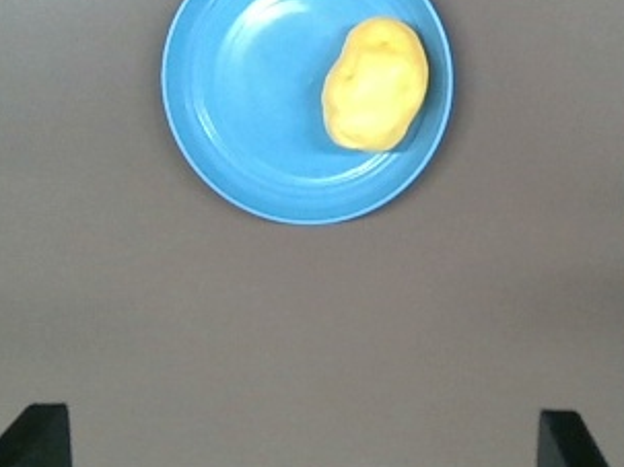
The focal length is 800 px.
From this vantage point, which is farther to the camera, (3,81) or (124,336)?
(124,336)

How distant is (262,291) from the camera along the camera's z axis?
23.71 inches

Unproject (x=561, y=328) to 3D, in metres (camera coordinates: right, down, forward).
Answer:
(0.183, 0.069, 0.584)

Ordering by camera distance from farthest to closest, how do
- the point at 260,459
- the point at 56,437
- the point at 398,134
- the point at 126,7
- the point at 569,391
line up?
1. the point at 260,459
2. the point at 569,391
3. the point at 126,7
4. the point at 398,134
5. the point at 56,437

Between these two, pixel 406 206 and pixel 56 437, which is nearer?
pixel 56 437

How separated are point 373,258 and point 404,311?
0.05 metres

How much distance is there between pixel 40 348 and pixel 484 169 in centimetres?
36.1

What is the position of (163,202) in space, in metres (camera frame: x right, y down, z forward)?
(-0.108, -0.024, 0.593)

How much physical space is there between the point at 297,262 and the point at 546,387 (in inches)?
8.13

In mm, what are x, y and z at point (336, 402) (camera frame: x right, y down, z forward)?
(20, 125, 618)

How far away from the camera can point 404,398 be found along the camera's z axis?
61.1 centimetres

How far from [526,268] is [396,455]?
0.17 m

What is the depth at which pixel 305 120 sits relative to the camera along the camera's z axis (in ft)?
1.84

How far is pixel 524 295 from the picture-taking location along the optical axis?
1.906ft

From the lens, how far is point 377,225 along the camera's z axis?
0.58m

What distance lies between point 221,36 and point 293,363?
0.811 ft

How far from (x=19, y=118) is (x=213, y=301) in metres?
0.20

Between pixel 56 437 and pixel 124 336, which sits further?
pixel 124 336

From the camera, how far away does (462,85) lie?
1.797 feet

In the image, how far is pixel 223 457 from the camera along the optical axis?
640mm

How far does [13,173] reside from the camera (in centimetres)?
60.0

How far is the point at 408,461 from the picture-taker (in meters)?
0.62

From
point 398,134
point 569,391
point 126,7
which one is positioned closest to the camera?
point 398,134
